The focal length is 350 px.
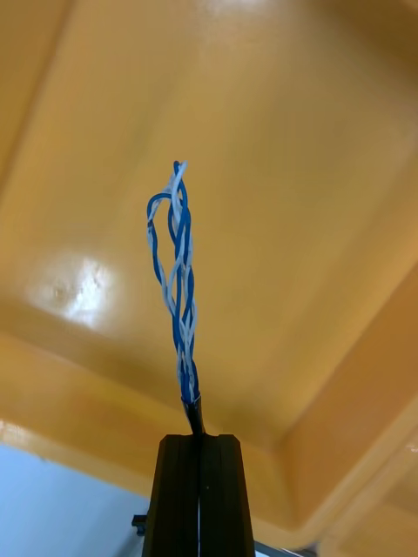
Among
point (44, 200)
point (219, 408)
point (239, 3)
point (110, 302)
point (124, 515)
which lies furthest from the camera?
point (124, 515)

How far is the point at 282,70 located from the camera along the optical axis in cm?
20.1

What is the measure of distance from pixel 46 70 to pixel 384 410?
0.938 feet

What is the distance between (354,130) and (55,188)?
0.628 ft

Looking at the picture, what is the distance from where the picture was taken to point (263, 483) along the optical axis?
0.822ft

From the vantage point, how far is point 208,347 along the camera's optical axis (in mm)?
255

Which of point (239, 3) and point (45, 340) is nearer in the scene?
point (239, 3)

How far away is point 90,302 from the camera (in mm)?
242

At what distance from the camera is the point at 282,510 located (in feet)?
0.77

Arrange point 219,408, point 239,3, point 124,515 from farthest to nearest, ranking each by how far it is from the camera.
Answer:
point 124,515
point 219,408
point 239,3

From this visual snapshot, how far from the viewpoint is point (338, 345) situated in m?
0.26

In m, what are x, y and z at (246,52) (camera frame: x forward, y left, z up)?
(0.197, -0.026, 0.131)

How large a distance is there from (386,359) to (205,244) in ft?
0.47

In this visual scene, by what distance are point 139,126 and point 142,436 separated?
0.20 meters

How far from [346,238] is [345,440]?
0.14 meters

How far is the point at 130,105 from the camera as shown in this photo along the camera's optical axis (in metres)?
0.20

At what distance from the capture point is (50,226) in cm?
22.5

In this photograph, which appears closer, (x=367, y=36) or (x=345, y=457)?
(x=367, y=36)

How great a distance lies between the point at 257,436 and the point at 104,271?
0.18 metres

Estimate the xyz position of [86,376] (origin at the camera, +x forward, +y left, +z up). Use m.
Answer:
(0.253, 0.085, -0.073)

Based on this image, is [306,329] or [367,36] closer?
[367,36]

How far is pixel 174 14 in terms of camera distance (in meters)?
0.19

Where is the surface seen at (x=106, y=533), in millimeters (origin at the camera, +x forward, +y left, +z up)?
(314, 88, -236)
